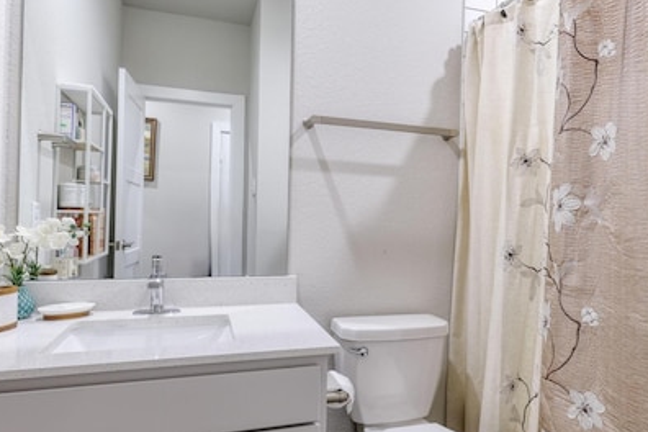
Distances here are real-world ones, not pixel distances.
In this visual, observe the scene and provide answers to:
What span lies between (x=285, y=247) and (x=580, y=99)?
3.43 ft

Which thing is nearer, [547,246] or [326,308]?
[547,246]

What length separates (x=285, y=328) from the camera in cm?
132

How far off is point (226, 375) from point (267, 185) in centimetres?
75

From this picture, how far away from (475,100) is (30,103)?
5.02 ft

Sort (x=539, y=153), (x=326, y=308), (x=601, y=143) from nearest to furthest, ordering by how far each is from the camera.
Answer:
(x=601, y=143) → (x=539, y=153) → (x=326, y=308)

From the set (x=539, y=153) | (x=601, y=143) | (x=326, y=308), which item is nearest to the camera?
(x=601, y=143)

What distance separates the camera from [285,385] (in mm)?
1124

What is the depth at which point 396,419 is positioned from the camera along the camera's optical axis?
1.60 metres

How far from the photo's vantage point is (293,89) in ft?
5.52

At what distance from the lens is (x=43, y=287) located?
4.79ft

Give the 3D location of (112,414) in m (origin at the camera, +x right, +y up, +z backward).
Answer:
(-0.46, -0.43, -1.01)

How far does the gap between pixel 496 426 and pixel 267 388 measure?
89cm

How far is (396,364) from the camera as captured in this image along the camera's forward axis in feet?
5.24

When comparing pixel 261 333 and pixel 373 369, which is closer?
pixel 261 333

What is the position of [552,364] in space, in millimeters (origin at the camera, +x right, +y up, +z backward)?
(652, -422, -1279)

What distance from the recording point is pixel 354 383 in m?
1.57

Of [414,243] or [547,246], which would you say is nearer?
[547,246]

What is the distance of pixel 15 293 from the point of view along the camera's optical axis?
1246 millimetres

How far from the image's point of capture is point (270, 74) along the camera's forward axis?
1.66 metres

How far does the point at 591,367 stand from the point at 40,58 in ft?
5.99

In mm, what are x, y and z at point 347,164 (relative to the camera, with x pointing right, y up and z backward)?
(94, 197, -1753)

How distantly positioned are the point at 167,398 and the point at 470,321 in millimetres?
1134
